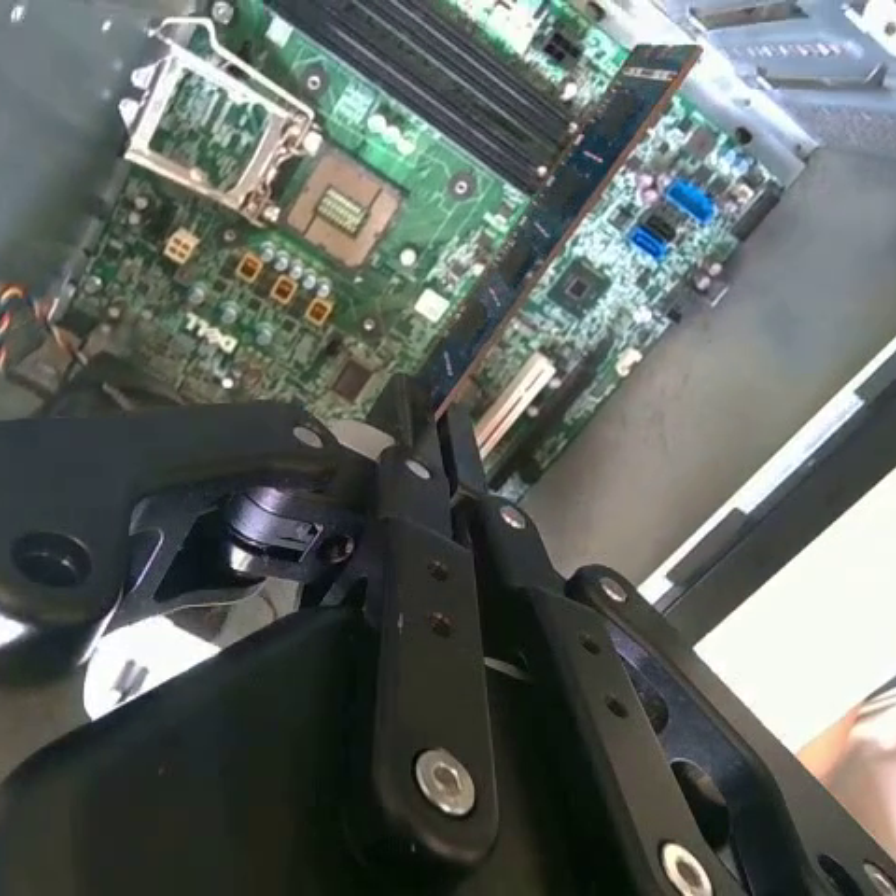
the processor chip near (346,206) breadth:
4.0 cm.
